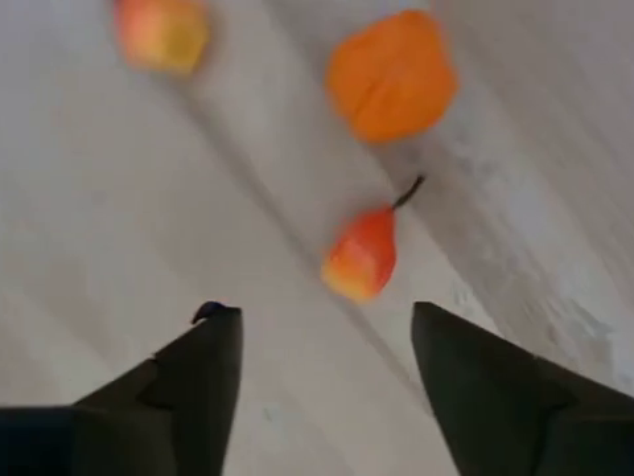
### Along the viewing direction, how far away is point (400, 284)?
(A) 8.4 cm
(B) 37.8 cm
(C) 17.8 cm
C

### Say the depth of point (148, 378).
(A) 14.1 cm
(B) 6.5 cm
B

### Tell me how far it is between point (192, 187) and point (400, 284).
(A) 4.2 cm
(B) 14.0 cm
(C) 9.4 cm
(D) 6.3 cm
C

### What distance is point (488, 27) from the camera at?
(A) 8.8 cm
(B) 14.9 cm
B

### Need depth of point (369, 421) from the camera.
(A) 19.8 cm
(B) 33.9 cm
A

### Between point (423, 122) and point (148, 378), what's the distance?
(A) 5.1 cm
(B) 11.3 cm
B

